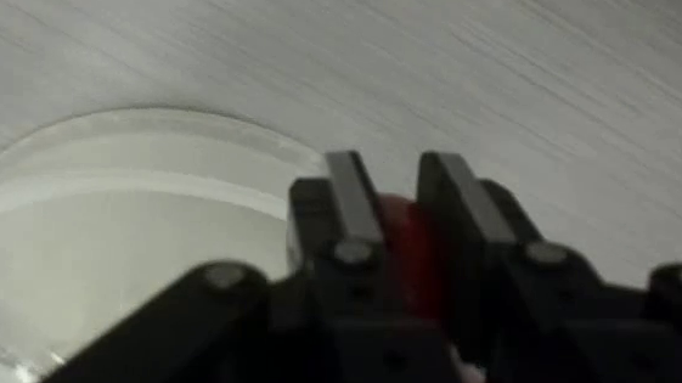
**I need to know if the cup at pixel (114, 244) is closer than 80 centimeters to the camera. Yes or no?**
yes

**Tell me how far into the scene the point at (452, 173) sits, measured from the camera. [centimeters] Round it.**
16

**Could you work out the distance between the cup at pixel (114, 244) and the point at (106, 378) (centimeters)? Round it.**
32

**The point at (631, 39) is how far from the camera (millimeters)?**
333

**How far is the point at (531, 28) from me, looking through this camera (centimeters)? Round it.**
33

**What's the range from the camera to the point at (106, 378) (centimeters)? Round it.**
10

